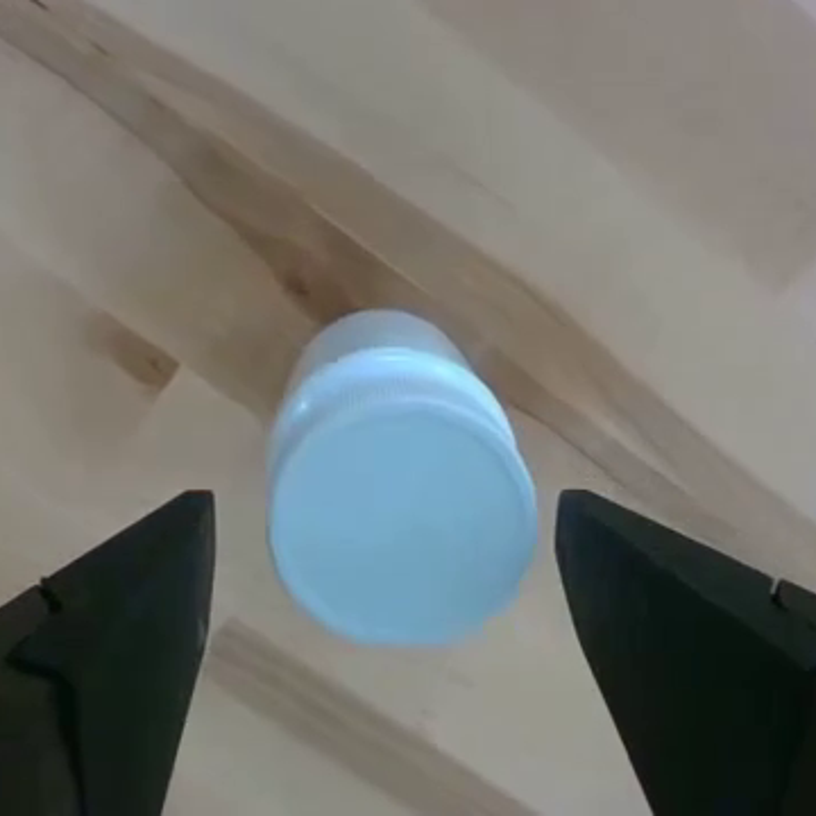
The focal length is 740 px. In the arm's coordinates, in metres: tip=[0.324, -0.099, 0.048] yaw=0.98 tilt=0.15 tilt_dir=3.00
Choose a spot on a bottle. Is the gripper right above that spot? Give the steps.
Bottle: pixel (402, 481)
Spot straight below the gripper: (404, 532)
Error right in the picture: about -0.001 m
Error up in the picture: about 0.011 m
Picture right, in the arm's axes = (cos(yaw), sin(yaw)) = (cos(0.98), sin(0.98)) = (0.557, 0.830)
Picture up, in the arm's axes = (-sin(yaw), cos(yaw)) = (-0.830, 0.557)
Move = error right * picture right + error up * picture up = -0.001 * (0.557, 0.830) + 0.011 * (-0.830, 0.557) = (-0.010, 0.005) m
Target = tip + move = (0.324, -0.099) + (-0.010, 0.005) = (0.314, -0.094) m
Length of the move = sqrt((-0.010)^2 + 0.005^2) = 0.011 m
Lined up (within 0.02 m)? 0.011 < 0.02, so yes
